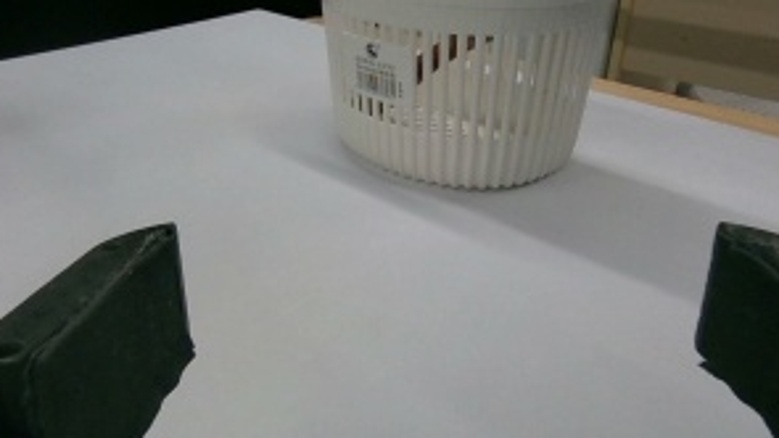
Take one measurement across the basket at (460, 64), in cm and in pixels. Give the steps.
Physical span ≈ 13.6 cm
Opposite edges: (328, 46), (586, 89)
Span in pixels = sqrt((586 - 328)^2 + (89 - 46)^2) = 262 px
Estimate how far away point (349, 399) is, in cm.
18.3
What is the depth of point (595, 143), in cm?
35.4
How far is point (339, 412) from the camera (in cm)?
17.9
